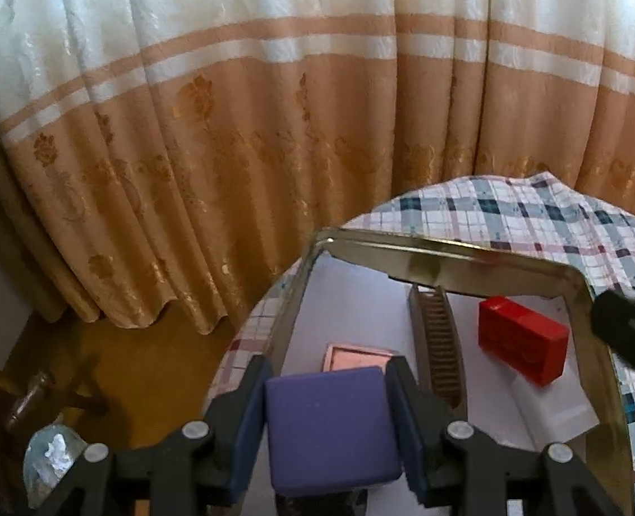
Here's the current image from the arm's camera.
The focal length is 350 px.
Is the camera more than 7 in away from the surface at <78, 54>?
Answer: yes
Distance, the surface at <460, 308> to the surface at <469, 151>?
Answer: 13.9 in
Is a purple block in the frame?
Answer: yes
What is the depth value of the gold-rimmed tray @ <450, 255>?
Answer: 8.6 in
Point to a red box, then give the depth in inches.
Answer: <523, 339>, 6.2 in
